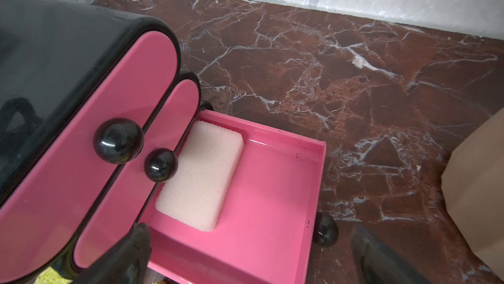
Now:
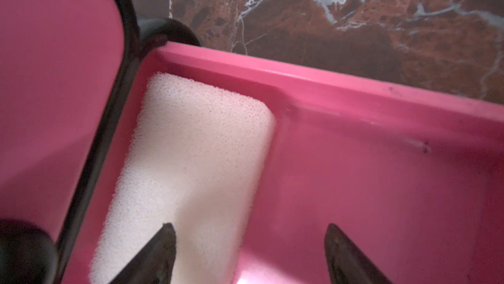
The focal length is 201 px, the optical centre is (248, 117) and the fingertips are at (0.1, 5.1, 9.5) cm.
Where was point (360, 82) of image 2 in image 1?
[271, 128]
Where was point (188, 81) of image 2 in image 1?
[211, 124]
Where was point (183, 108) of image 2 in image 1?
[208, 134]
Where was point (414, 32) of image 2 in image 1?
[296, 117]
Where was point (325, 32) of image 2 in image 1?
[266, 113]
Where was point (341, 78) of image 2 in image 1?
[265, 126]
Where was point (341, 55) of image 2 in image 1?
[271, 122]
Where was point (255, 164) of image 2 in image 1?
[234, 158]
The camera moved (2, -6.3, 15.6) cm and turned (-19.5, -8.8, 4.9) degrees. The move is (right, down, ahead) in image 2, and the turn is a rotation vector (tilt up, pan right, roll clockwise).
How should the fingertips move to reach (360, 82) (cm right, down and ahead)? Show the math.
In image 1: (271, 128)
Lens distortion: small
Without the rotation = (271, 128) rotated by (19.5, 8.8, -4.9) degrees = (303, 54)
Shift in x = 303 - 360 = -57 px
Pixels from centre = 303 - 248 = 55 px
Depth = (focal length × move right - pixels from centre × move ahead) / shift = (201 × 2 - 55 × 15.6) / (-57) = (402 - 858) / (-57) = -456 / (-57) = 8.0 cm
Right of the camera = (x - centre x) × depth / focal length = (360 - 248) × 8.0 / 201 = 4.5 cm
Down from the camera = (y - centre y) × depth / focal length = (82 - 117) × 8.0 / 201 = -1.4 cm
From the fingertips = (right, down, depth) - fingertips = (4.5, -1.4, 8.0) - (0.1, 5.1, 9.5) = (4.4, -6.5, -1.5) cm
If I closed now, would that point be between the fingertips? no
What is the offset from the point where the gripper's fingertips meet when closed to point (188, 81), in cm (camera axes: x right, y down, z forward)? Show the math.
In image 1: (211, 124)
Lens distortion: small
Without the rotation = (211, 124) rotated by (19.5, 8.8, -4.9) degrees = (239, 56)
Shift in x = 239 - 188 = 51 px
Pixels from centre = 239 - 248 = -9 px
Depth = (focal length × move right - pixels from centre × move ahead) / shift = (201 × 2 - (-9) × 15.6) / 51 = (402 - (-140.4)) / 51 = 542.4 / 51 = 10.6 cm
Right of the camera = (x - centre x) × depth / focal length = (188 - 248) × 10.6 / 201 = -3.2 cm
Down from the camera = (y - centre y) × depth / focal length = (81 - 117) × 10.6 / 201 = -1.9 cm
From the fingertips = (right, down, depth) - fingertips = (-3.2, -1.9, 10.6) - (0.1, 5.1, 9.5) = (-3.3, -7.0, 1.1) cm
If I closed now, would that point be between the fingertips? no
